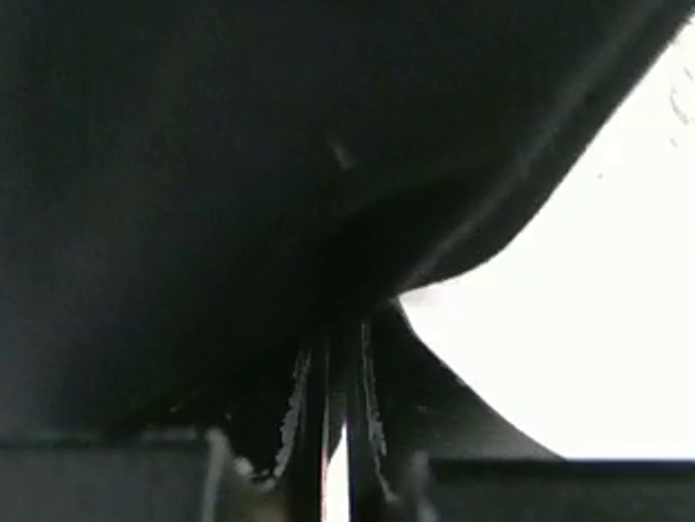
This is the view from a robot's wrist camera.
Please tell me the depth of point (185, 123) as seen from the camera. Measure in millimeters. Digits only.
138
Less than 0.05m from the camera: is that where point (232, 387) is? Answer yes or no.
no
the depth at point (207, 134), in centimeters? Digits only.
13.7
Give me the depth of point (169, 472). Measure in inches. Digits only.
1.3
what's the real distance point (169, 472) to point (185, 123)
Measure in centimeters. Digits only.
11.0
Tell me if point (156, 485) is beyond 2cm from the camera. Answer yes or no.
yes
